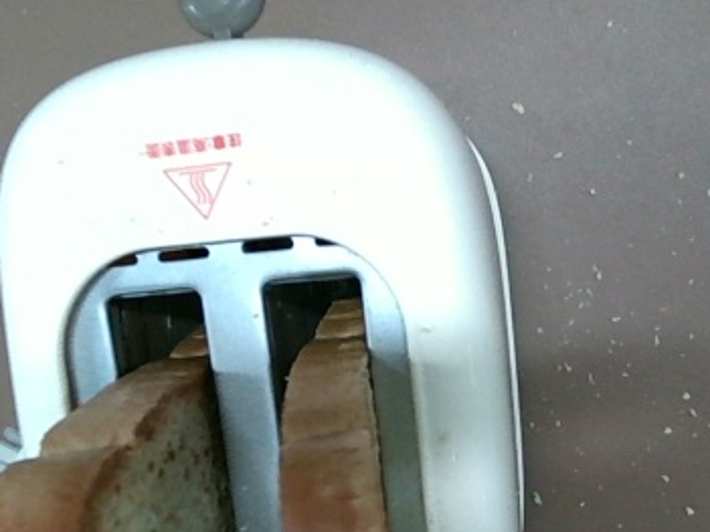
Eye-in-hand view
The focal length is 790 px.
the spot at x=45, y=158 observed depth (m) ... 0.207
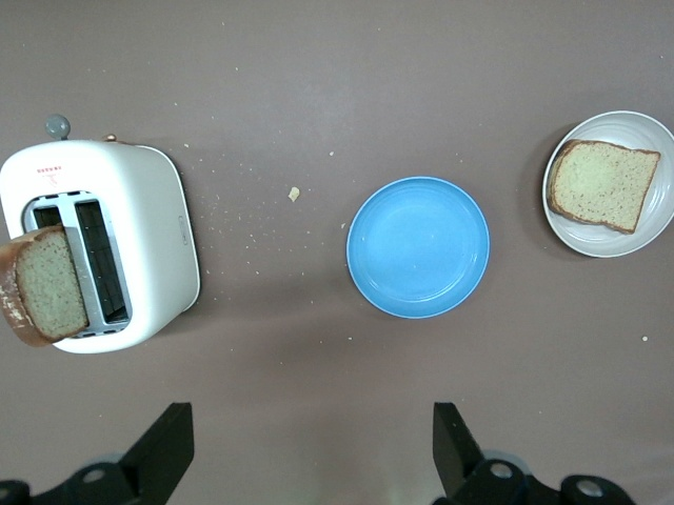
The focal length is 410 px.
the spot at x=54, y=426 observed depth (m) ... 0.616
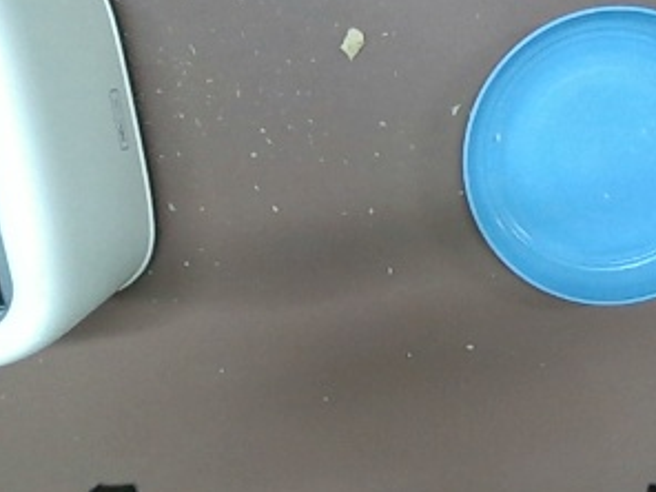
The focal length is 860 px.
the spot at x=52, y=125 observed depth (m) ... 0.456
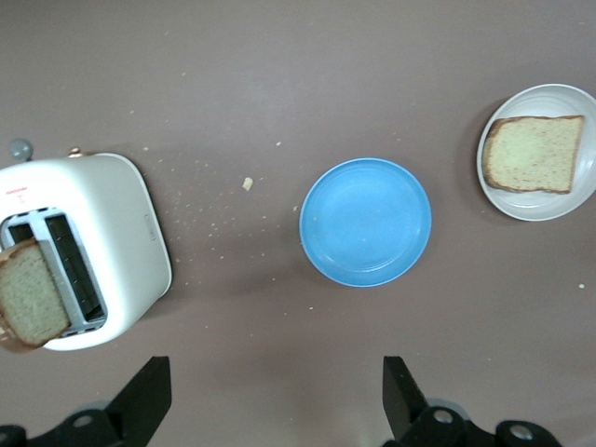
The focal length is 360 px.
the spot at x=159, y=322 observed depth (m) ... 0.592
